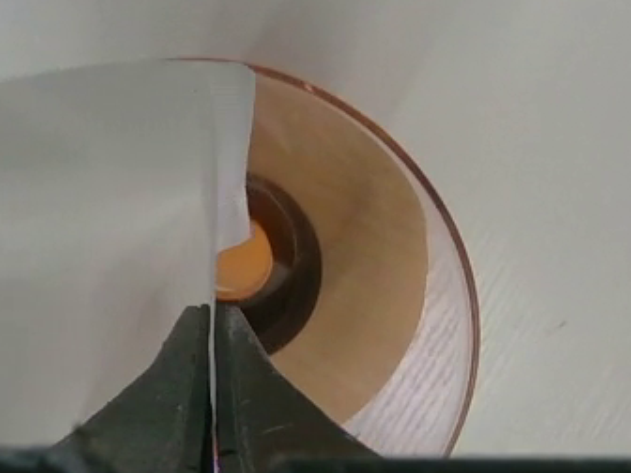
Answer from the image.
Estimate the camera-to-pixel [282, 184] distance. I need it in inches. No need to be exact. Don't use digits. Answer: Nine inches
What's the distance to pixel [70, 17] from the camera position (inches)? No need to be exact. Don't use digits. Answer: Thirteen inches
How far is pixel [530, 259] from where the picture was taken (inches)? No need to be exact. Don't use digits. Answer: Fourteen inches
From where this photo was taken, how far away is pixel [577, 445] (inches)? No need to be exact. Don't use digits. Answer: Fifteen inches
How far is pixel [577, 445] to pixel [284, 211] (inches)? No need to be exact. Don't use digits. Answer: Nine inches
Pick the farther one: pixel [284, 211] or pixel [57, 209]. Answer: Pixel [57, 209]
